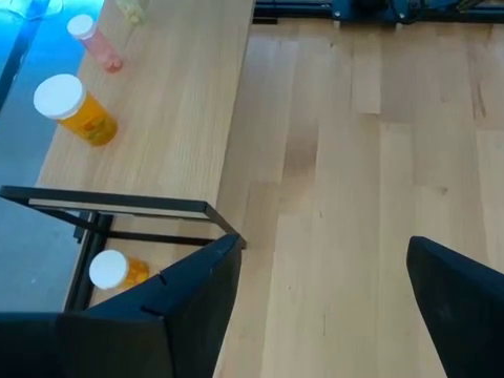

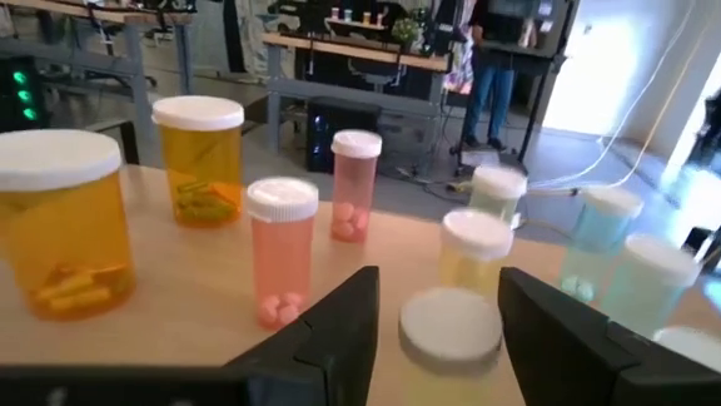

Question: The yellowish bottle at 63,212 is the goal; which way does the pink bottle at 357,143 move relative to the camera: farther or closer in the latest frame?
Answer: Closer

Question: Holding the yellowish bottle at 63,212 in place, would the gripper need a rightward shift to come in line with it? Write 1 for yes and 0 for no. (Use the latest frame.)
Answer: 0

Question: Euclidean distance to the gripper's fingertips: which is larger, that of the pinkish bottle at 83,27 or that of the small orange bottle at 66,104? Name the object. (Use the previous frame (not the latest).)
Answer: The pinkish bottle

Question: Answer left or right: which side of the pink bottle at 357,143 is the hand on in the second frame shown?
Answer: Right

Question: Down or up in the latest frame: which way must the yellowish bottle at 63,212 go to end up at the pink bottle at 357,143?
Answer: Up

